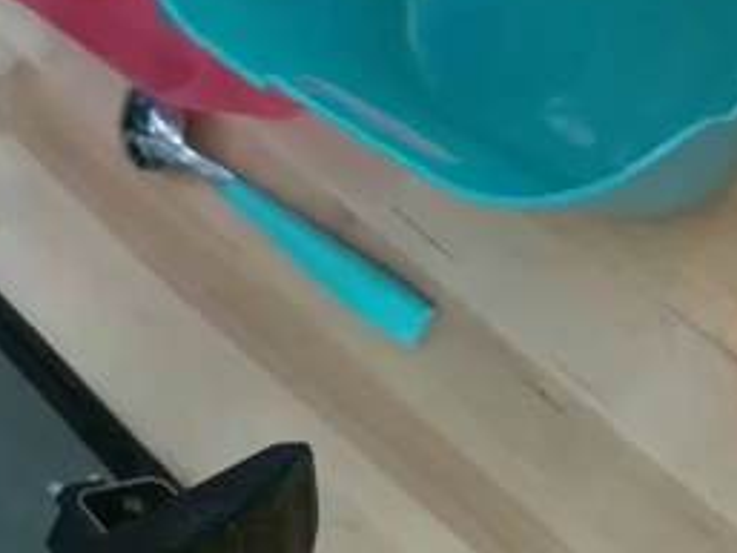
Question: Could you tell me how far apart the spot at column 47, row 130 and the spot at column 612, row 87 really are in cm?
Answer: I'd say 28.4 cm.

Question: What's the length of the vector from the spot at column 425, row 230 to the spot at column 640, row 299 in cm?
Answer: Around 9.2 cm, point to point.

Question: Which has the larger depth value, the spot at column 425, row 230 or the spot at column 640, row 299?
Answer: The spot at column 425, row 230 lies farther out.

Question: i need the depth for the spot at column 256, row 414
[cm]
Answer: 40.3 cm.

